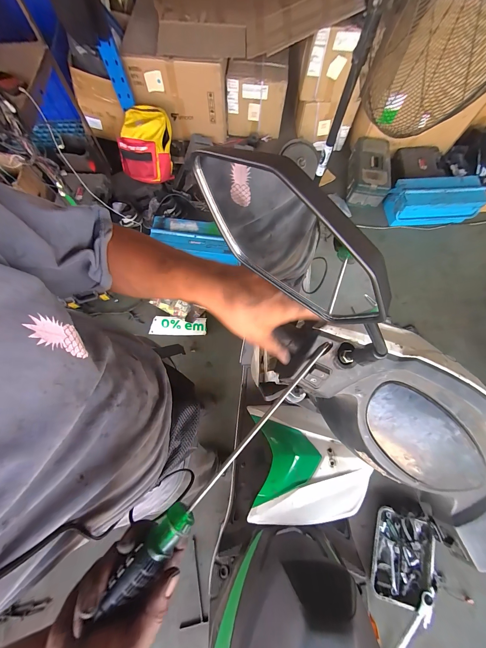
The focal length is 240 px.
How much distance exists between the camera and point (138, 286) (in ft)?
0.996

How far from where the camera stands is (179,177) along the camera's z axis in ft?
5.556

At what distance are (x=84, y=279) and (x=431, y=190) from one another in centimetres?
192.6

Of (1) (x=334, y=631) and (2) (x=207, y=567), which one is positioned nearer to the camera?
(1) (x=334, y=631)

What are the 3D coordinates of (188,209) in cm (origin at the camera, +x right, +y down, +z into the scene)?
(-37.0, -77.1, 163.8)

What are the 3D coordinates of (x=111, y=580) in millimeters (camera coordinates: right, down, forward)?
(-119, 232, 220)

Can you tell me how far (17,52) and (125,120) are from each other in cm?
53.0

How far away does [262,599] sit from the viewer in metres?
0.550

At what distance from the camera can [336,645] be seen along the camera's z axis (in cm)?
45.0

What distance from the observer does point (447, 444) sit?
1.054 ft

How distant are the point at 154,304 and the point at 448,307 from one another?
1.777 metres

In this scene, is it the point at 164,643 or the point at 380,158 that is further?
the point at 380,158

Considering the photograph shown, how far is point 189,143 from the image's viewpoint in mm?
1677

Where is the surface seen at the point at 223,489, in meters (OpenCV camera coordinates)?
(-0.093, 0.799, 1.171)

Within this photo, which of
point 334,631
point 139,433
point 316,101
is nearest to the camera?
point 139,433

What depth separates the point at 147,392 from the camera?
351mm

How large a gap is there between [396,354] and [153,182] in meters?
1.835

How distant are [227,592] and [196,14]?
101.85 inches

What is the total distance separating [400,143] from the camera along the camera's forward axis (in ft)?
5.715

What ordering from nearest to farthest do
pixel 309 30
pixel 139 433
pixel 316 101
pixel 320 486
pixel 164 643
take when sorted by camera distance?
pixel 139 433 → pixel 320 486 → pixel 164 643 → pixel 309 30 → pixel 316 101

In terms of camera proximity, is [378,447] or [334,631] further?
[334,631]

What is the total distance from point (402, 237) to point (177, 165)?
5.395ft

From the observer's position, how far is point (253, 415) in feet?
3.042
